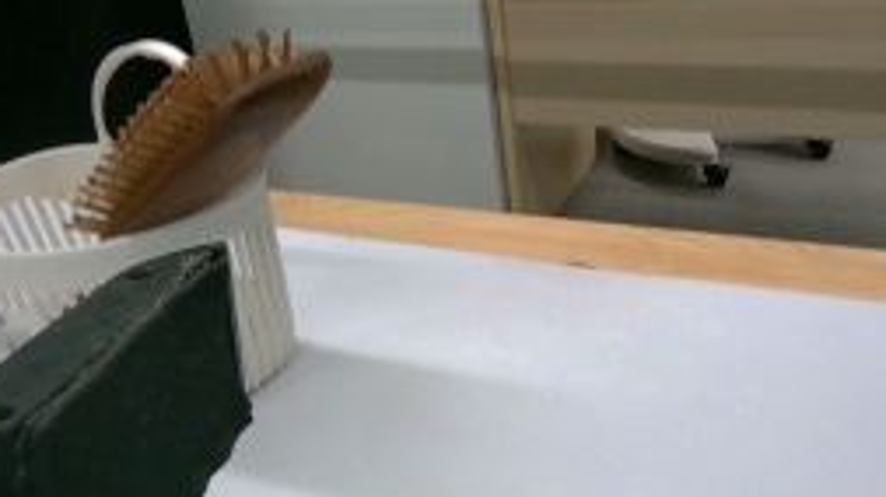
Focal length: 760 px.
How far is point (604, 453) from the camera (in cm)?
30.9
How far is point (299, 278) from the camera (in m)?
0.469
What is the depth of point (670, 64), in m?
1.447
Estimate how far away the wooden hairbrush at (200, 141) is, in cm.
28.1
